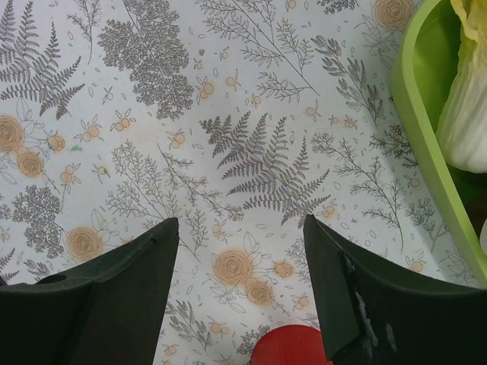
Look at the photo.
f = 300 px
how much further does the gripper need to advance to be level with the green bowl @ (426,144)
I need it in cm. Just the number.
9.5
You're trying to reach the green bowl @ (426,144). Move left or right?
right
